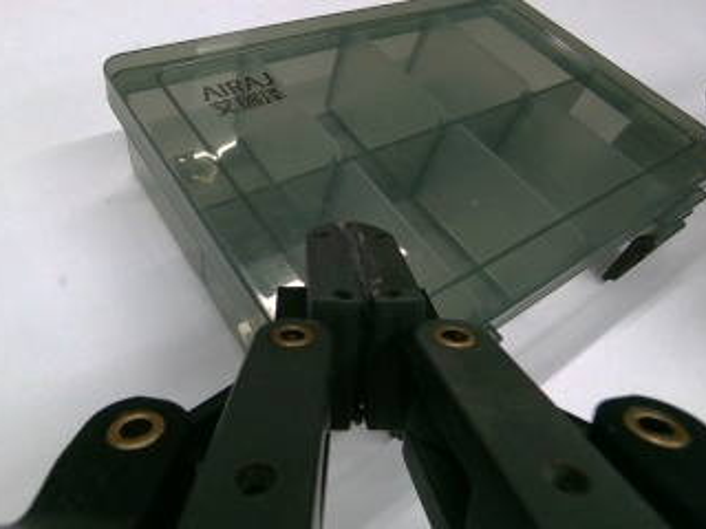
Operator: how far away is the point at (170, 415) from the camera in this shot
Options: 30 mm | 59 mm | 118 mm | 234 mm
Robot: 59 mm
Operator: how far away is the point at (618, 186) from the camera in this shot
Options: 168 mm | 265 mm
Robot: 168 mm
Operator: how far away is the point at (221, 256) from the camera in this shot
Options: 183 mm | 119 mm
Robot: 119 mm
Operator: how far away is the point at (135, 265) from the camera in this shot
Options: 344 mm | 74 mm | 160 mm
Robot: 160 mm
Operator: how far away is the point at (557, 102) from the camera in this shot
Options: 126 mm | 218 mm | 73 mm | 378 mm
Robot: 218 mm
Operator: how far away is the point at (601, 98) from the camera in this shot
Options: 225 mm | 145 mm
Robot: 225 mm
